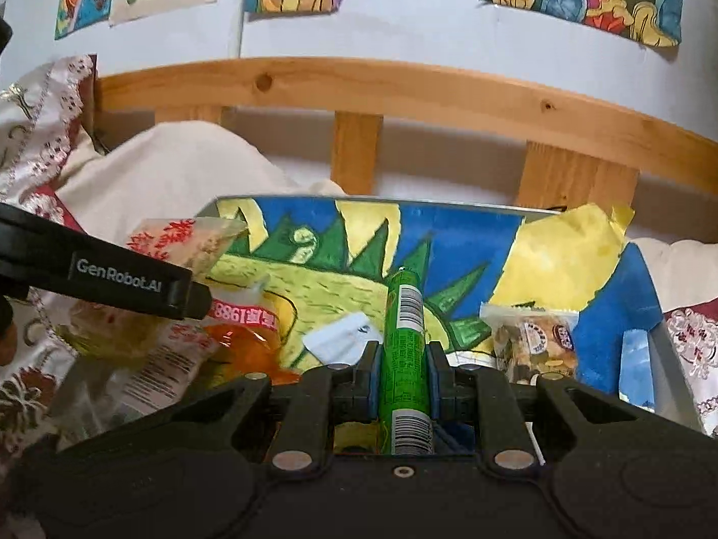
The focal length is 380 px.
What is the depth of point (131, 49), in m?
0.41
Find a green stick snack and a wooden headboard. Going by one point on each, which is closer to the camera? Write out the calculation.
Green stick snack: at (406, 433), depth: about 9.8 cm
Wooden headboard: at (590, 149), depth: about 31.1 cm
Comparison: 9.8 < 31.1
Answer: green stick snack
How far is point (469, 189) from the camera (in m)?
0.38
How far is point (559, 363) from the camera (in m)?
0.17
